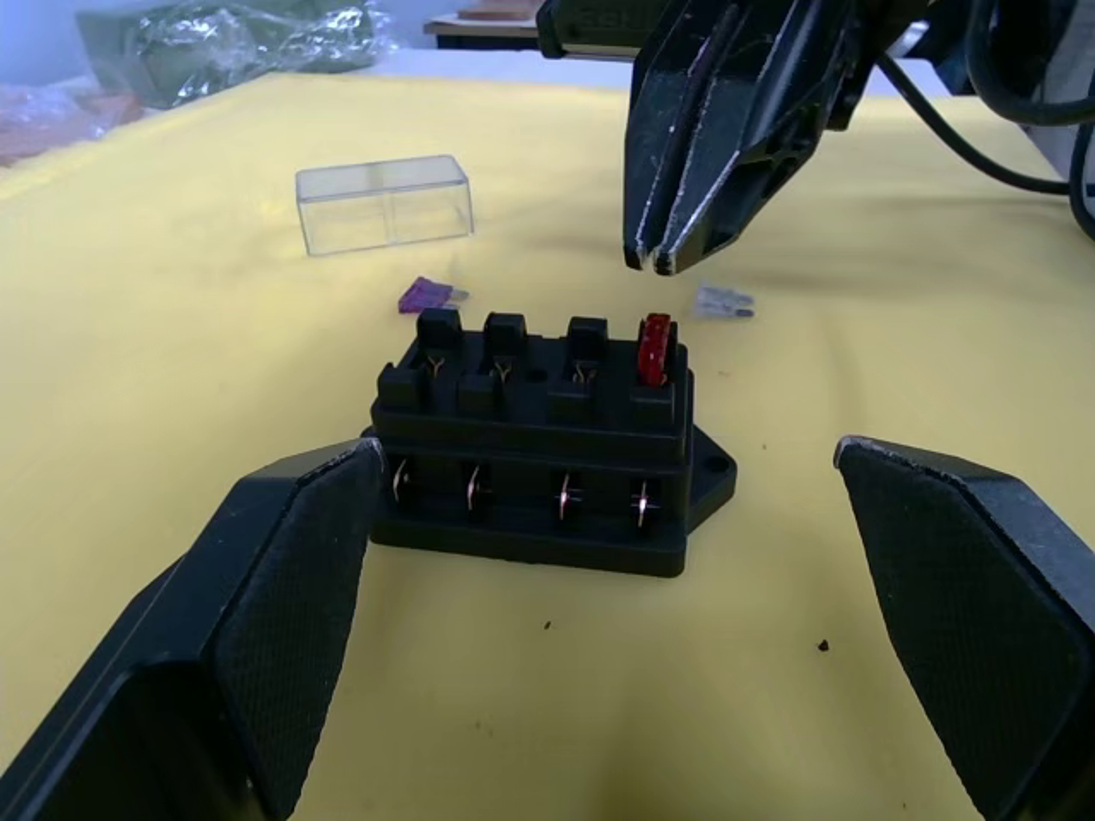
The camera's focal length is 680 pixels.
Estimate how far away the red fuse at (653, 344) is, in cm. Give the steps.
Physical size ≈ 1.4 cm
Edges: (650, 385), (656, 314)
Apparent size = √((656 - 650)² + (385 - 314)²) = 71 px
Distance from the camera = focal length · physical size / apparent size = 680 · 1.4 / 71 = 13.4 cm
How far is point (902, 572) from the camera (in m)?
0.085
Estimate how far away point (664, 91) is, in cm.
11.0
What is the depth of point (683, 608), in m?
0.124
